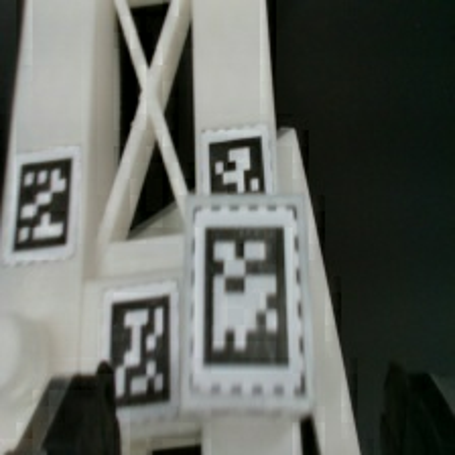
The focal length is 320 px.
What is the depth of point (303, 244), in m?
0.072
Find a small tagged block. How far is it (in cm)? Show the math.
Location: (246, 342)
Edges: (185, 305), (309, 305)
Size in pixels = 309 − 185 = 124 px
True size ≈ 2.7 cm
Distance from the camera = focal length × true size ÷ size in pixels = 320 × 2.7 ÷ 124 = 7.0 cm
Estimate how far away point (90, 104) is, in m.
0.114
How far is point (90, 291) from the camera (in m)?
0.101
